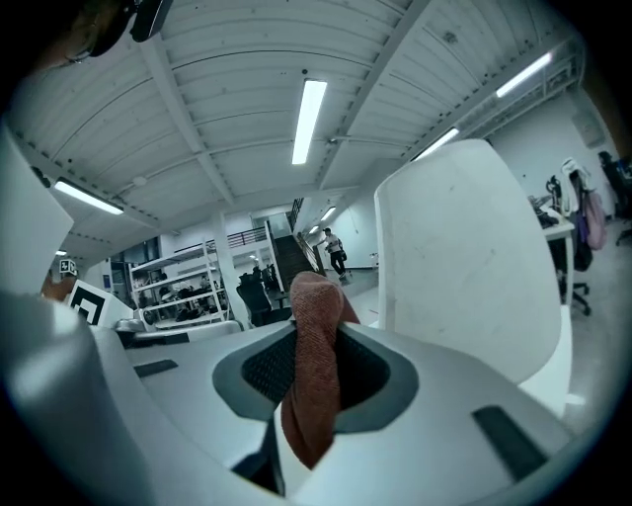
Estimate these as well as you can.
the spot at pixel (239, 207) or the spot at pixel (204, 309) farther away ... The spot at pixel (239, 207)
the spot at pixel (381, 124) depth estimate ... 1.9 metres
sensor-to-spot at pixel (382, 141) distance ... 2.3 metres
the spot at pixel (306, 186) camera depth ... 3.4 metres
